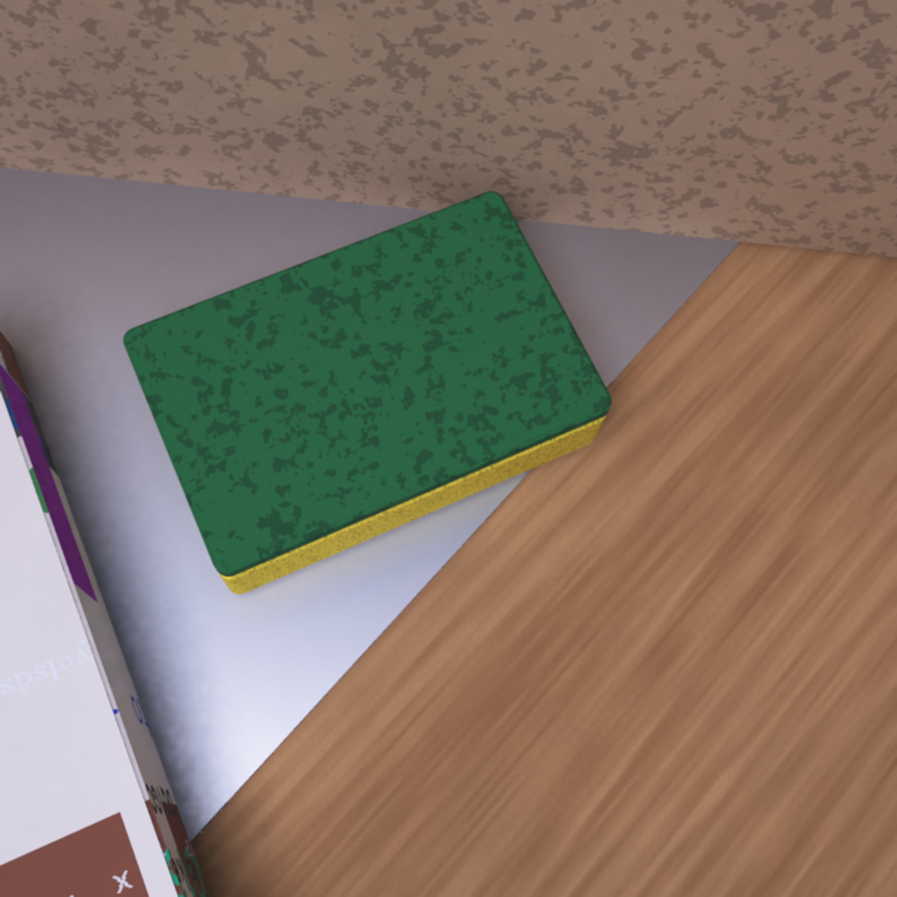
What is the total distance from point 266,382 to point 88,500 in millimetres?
60

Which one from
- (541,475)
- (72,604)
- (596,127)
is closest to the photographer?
(72,604)

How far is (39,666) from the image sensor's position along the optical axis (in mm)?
257

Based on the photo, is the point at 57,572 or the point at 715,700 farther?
the point at 715,700

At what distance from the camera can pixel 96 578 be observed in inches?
11.71

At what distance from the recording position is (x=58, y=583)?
10.38 inches

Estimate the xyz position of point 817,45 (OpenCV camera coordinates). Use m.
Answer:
(0.082, -0.090, 0.257)

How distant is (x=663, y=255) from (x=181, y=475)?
0.502ft

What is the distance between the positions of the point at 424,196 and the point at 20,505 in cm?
14.1

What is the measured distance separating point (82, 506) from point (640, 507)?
0.489ft

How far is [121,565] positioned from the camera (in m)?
0.299

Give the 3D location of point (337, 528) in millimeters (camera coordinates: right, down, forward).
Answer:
(-27, 20, 279)

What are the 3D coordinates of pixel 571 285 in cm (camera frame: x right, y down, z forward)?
(3.6, -4.7, 33.1)

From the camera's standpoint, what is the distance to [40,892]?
0.242m

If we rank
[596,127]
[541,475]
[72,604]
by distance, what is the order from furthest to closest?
[541,475], [596,127], [72,604]

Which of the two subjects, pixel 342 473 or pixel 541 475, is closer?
pixel 342 473

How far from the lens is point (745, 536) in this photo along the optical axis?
31.1 cm

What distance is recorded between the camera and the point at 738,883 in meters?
0.281

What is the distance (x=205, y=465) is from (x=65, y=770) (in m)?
0.076

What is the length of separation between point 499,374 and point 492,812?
10.9cm

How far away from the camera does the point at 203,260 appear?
32.9 cm

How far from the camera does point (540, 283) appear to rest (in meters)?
0.301
